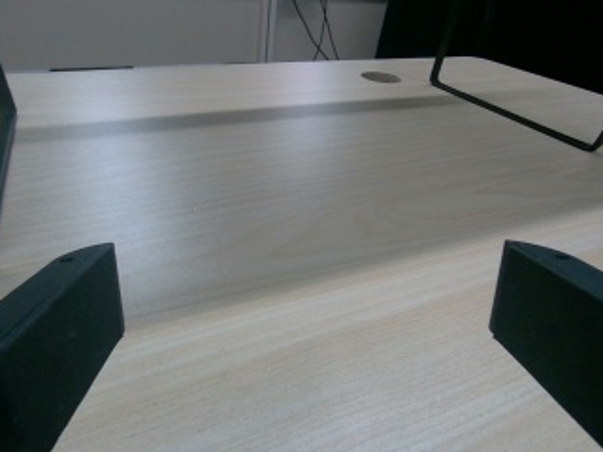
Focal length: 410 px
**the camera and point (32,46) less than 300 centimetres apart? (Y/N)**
Y

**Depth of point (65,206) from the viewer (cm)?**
I'd estimate 26.9 centimetres.

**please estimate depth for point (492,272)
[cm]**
Around 25.9 centimetres.

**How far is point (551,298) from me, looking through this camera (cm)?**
I'd say 8.3 centimetres.

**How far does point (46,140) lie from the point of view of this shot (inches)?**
That's 13.6 inches.

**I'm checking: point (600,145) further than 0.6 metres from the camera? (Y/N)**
N

